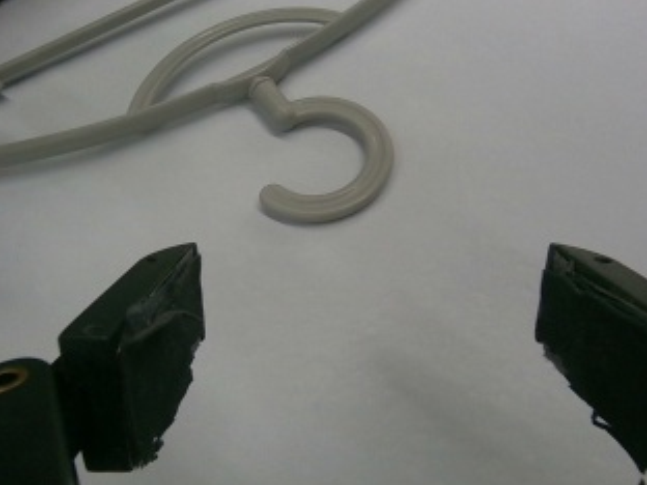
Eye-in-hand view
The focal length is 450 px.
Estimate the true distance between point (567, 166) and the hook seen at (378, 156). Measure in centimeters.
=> 7.8
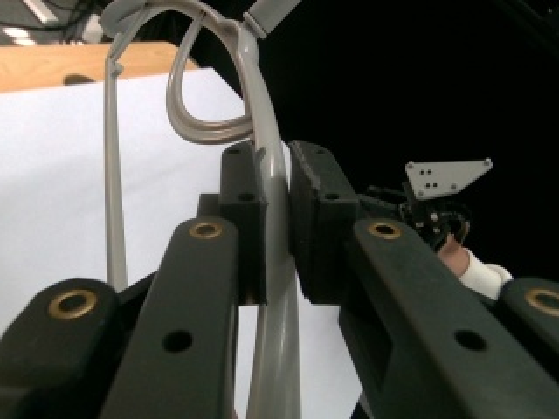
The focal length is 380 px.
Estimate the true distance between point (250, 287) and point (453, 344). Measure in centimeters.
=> 4.7
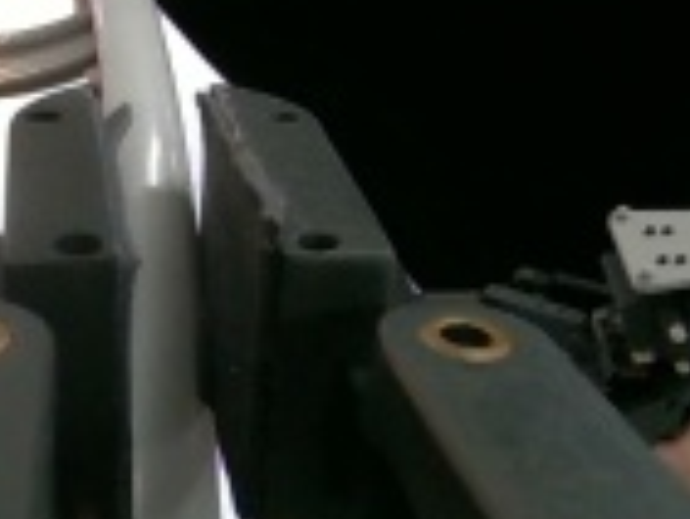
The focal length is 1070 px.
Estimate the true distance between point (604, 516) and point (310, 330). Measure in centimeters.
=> 2.9
